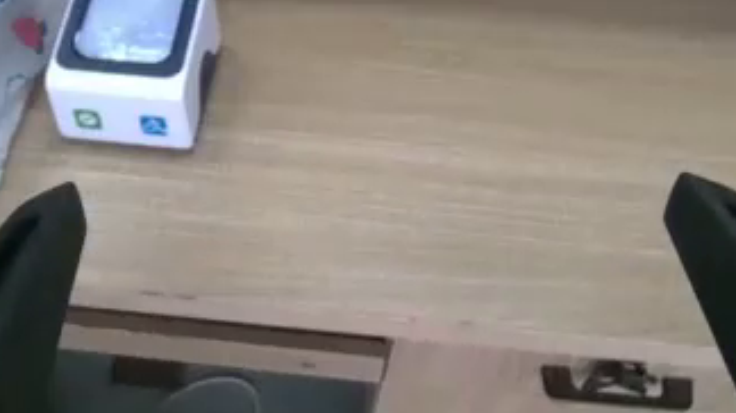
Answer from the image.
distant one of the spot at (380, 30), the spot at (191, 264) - The spot at (380, 30)
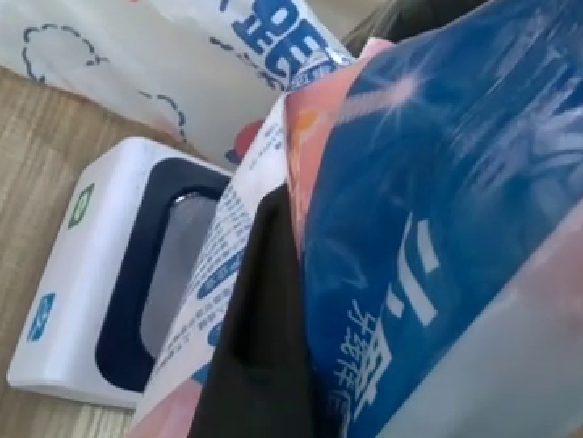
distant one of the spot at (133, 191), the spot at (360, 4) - The spot at (360, 4)
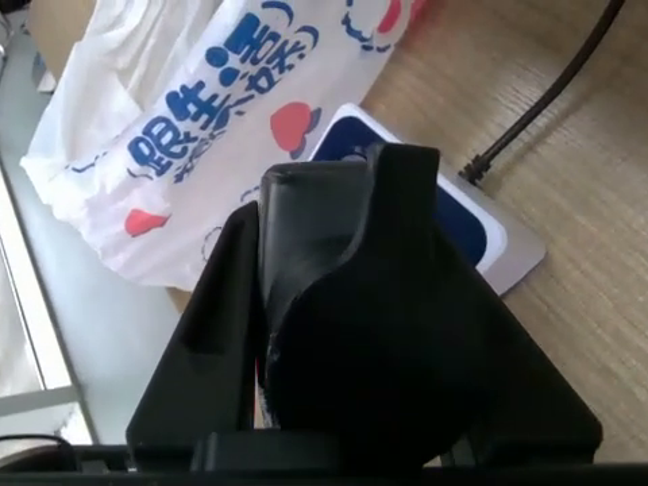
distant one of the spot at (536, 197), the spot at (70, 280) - The spot at (70, 280)
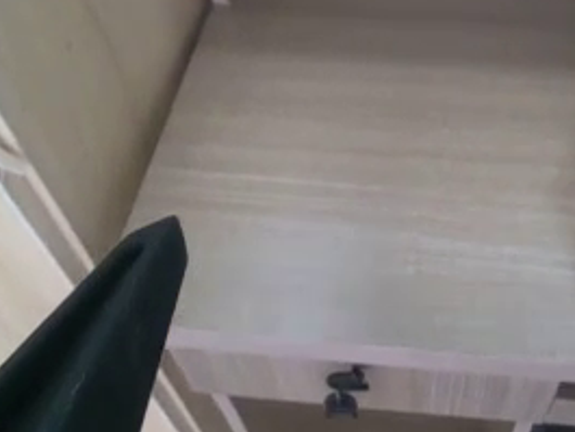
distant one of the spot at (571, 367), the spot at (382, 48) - The spot at (382, 48)
